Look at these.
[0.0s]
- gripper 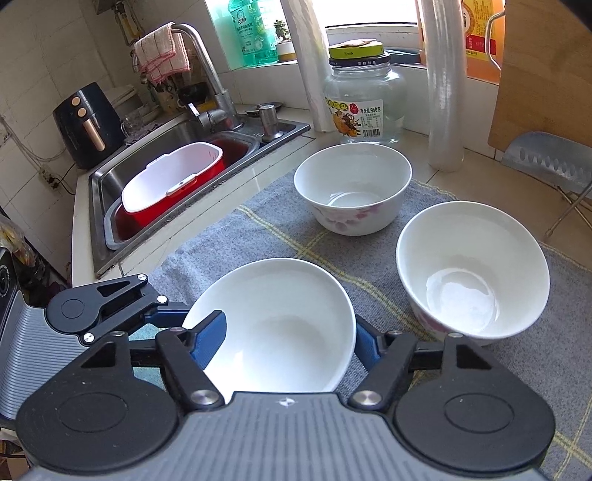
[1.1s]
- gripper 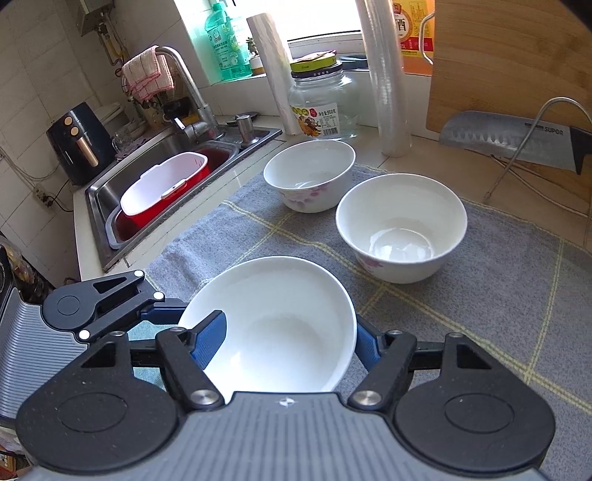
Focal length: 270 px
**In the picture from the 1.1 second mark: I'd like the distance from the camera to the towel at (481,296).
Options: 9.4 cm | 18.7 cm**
18.7 cm

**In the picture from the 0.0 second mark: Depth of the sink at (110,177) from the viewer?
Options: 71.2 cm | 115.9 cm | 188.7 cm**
71.2 cm

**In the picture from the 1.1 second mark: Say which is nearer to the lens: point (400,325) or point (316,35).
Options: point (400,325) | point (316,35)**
point (400,325)

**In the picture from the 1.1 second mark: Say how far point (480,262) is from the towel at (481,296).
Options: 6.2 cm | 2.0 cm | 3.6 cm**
3.6 cm

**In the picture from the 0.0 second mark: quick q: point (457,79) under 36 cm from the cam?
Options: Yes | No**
Yes

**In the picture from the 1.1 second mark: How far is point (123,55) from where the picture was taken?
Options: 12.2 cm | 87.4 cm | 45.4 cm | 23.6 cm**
87.4 cm

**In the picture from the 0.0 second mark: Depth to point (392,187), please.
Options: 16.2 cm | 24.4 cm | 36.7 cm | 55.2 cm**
24.4 cm

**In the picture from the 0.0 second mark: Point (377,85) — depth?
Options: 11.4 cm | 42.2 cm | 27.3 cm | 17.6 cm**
27.3 cm

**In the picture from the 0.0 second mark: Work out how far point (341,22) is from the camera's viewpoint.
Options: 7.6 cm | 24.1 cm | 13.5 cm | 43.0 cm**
43.0 cm

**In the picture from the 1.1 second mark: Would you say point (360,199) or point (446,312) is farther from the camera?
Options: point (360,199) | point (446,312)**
point (360,199)

